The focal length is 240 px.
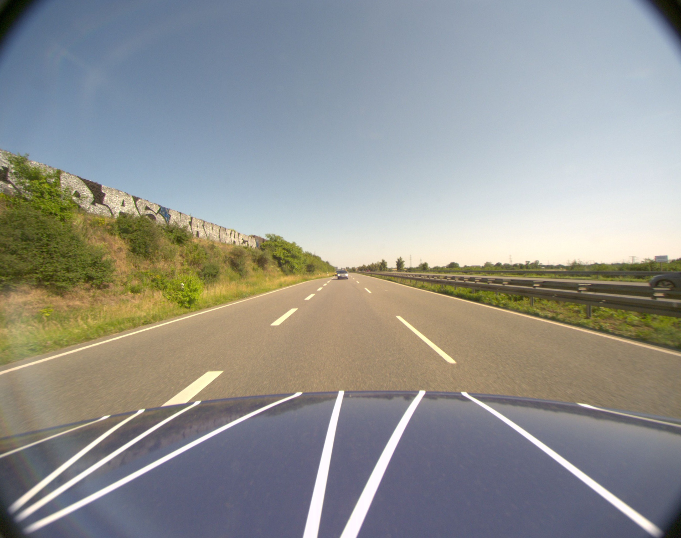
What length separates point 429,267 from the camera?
60.4 meters

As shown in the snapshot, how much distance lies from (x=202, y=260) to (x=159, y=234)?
3469mm

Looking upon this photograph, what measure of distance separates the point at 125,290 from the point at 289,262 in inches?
1307

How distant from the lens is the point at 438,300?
11.8 metres

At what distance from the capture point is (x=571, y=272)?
74.2 feet

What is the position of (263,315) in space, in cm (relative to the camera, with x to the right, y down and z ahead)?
(-309, 171, 939)

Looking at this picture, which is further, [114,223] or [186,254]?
[186,254]

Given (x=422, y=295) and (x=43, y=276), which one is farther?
(x=422, y=295)

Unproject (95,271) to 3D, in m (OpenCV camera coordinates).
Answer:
(-10.45, -0.02, 10.16)

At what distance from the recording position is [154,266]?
15062 mm

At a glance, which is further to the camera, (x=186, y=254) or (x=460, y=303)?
(x=186, y=254)

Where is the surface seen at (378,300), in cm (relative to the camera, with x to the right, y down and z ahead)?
(185, 148, 1224)

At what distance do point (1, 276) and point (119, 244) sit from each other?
692 centimetres

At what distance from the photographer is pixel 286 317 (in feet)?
28.3

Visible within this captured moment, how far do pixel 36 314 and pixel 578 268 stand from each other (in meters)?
40.3

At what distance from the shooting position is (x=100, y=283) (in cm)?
1071

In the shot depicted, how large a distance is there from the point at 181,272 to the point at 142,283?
4103 mm

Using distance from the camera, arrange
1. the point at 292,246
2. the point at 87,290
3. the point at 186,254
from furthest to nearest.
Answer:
the point at 292,246
the point at 186,254
the point at 87,290

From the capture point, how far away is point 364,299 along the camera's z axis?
13.0m

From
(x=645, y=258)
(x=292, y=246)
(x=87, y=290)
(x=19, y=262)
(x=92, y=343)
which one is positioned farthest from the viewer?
(x=292, y=246)

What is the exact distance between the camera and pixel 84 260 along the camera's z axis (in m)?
9.53

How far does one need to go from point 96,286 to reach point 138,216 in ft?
32.5

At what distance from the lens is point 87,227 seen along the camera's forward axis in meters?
13.1
